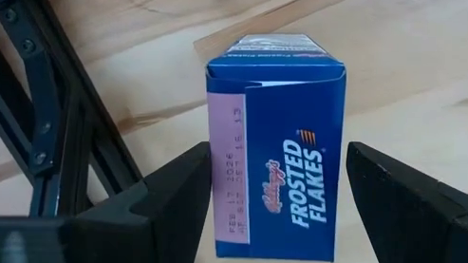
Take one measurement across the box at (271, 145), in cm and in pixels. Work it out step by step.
Actual size ≈ 4.1 cm
Edges: (211, 144), (340, 148)
Apparent size = √((340 - 211)² + (148 - 144)²) = 129 px
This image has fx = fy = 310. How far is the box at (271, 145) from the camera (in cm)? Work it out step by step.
Distance from the camera = focal length · actual size / apparent size = 310 · 4.1 / 129 = 9.9 cm
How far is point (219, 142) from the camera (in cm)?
10.0
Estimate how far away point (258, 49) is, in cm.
12.0
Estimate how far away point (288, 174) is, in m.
0.100
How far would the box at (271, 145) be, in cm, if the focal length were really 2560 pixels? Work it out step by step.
Distance from the camera = focal length · actual size / apparent size = 2560 · 4.1 / 129 = 81.4 cm
